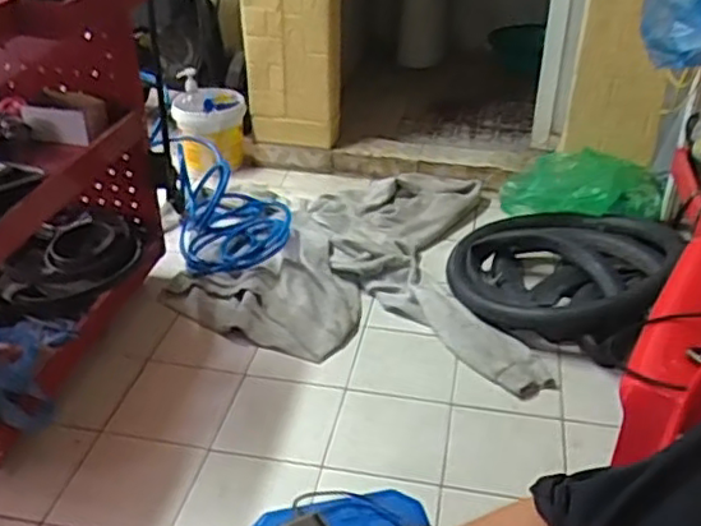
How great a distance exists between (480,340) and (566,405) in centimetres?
22.9

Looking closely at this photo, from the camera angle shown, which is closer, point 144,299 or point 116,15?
point 116,15

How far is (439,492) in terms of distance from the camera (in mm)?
1288

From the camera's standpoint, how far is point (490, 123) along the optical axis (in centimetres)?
270.0

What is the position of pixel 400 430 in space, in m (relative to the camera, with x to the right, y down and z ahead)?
(0.091, 0.307, 1.413)

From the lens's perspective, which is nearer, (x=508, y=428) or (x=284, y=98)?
(x=508, y=428)

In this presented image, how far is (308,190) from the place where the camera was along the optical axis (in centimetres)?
227.8

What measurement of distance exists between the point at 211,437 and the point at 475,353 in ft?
1.87

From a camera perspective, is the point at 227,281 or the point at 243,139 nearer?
the point at 227,281

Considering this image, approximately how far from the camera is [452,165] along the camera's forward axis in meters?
2.34

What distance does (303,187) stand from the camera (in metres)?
2.31

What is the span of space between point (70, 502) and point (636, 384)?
2.982 ft

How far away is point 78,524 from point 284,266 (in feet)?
2.62

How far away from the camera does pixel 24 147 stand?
1.58 m

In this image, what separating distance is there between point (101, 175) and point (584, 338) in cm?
112.5

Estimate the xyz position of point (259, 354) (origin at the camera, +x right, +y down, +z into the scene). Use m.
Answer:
(-0.188, 0.190, 1.602)

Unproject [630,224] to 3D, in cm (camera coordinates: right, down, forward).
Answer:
(72.2, -10.1, 199.6)

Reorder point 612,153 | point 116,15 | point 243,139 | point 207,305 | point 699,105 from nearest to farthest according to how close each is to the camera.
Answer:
point 116,15
point 207,305
point 699,105
point 612,153
point 243,139

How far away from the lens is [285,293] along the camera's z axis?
177.6 cm

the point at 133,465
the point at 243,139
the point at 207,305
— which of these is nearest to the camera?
the point at 133,465

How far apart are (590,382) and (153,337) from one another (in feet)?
2.96

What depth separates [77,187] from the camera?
1.77 m

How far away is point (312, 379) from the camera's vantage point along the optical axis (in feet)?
5.08
